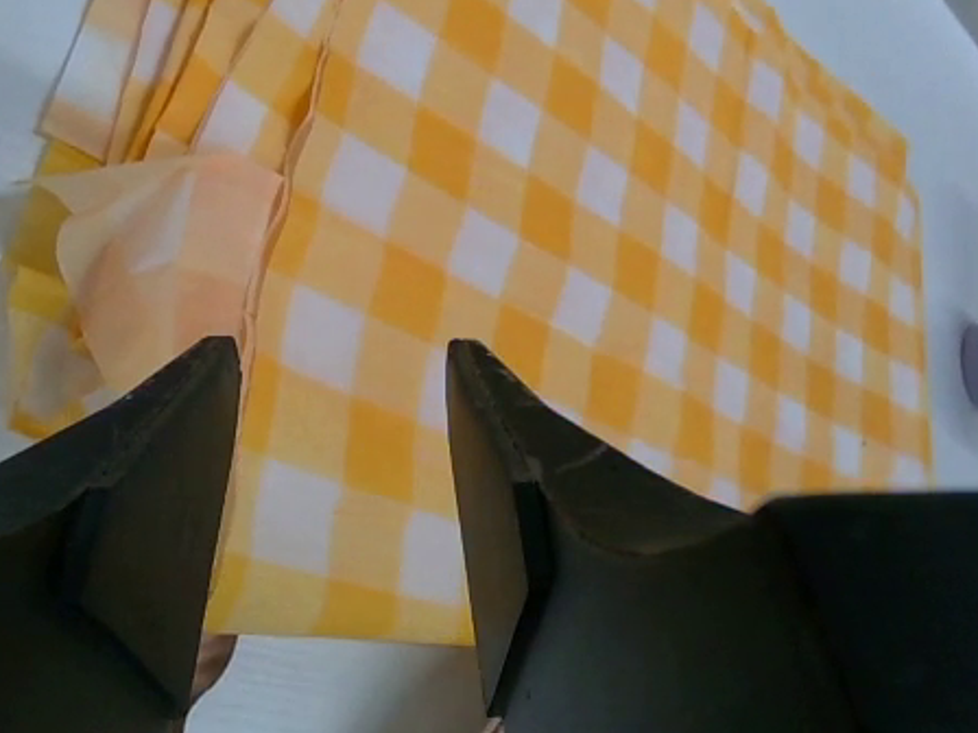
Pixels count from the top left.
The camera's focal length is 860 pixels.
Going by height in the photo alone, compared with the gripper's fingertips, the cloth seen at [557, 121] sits higher.
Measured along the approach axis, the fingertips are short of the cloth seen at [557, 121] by 16.0 cm.
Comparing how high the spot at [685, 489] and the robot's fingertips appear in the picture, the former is lower.
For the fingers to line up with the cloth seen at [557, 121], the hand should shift 7.0 cm right.
